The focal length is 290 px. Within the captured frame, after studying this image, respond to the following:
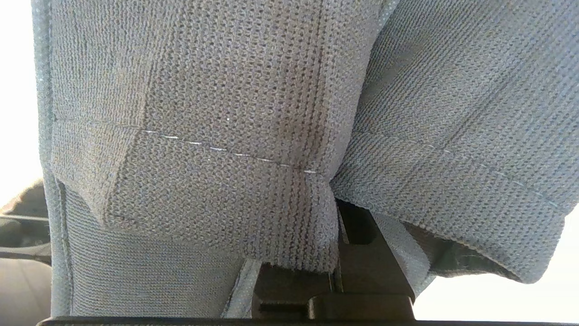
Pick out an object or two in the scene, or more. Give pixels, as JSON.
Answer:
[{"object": "slippers", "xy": [217, 136]}]

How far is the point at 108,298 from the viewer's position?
0.102 meters
